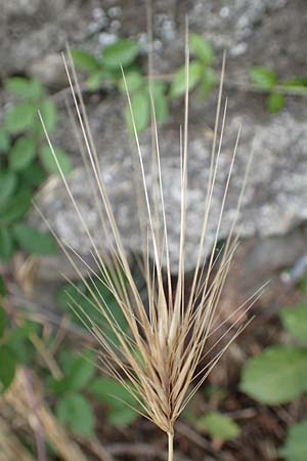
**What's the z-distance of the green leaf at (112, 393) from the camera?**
approximately 45.0 centimeters

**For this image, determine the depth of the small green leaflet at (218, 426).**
approximately 51.6 centimeters

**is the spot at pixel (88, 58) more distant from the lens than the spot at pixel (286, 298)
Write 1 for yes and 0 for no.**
0

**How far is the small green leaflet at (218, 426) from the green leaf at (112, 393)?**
approximately 8.5 centimeters

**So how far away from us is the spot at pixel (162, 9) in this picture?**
approximately 42.7 centimeters

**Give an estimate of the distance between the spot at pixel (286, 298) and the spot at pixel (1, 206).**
approximately 15.6 centimeters

